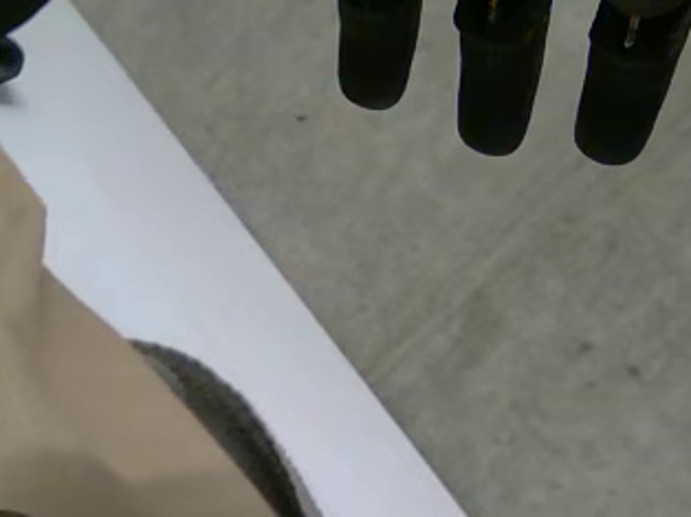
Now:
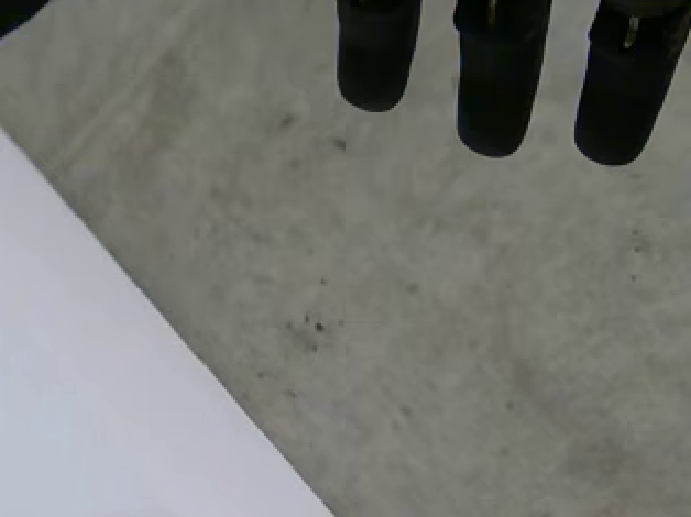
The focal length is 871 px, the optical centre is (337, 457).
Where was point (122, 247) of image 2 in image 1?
[428, 446]
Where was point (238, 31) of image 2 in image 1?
[543, 273]
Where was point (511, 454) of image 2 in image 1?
out of view
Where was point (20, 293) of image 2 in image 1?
[361, 516]
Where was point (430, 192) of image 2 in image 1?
out of view
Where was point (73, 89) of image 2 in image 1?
[395, 312]
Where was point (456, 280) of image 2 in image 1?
out of view
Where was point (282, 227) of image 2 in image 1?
[575, 442]
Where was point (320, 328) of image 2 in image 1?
out of view
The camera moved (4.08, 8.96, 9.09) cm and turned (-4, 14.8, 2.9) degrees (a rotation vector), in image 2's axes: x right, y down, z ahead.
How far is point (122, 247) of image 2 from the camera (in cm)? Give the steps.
Match in image 1: (428, 446)
Lens distortion: small
Corrected for the turn = (428, 446) rotated by (4, -14.8, -2.9) degrees = (199, 386)
Parallax in y = 386 − 247 = 139 px
Pixels from centre = 386 − 457 = -71 px
Depth = (focal length × move down − pixels from centre × move ahead) / parallax = (871 × 8.96 − (-71) × 9.09) / 139 = (7804.16 − (-645.39)) / 139 = 8449.55 / 139 = 60.8 cm
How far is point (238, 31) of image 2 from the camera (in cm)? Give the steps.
Match in image 1: (543, 273)
Lens distortion: small
Corrected for the turn = (543, 273) rotated by (4, -14.8, -2.9) degrees = (305, 209)
Parallax in y = 209 − 31 = 178 px
Pixels from centre = 209 − 457 = -248 px
Depth = (focal length × move down − pixels from centre × move ahead) / parallax = (871 × 8.96 − (-248) × 9.09) / 178 = (7804.16 − (-2254.32)) / 178 = 10058.48 / 178 = 56.5 cm
